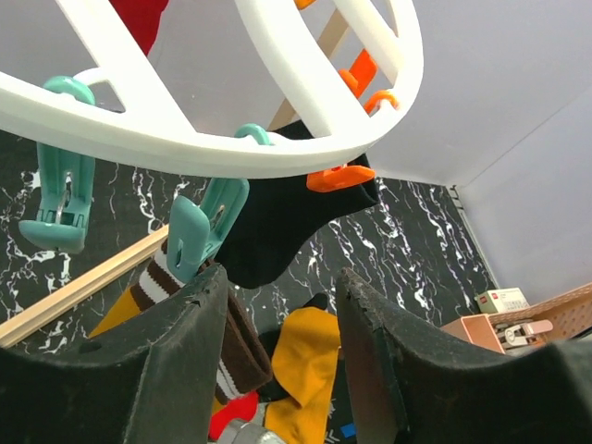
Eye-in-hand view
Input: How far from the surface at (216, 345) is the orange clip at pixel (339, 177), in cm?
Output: 11.5 cm.
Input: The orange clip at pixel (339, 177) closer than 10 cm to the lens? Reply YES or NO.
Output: NO.
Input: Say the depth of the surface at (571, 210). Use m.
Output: 0.816 m.
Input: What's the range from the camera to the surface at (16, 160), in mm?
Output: 531 mm.
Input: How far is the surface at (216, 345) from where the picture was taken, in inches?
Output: 5.0 in.
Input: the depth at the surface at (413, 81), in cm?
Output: 20.6 cm.
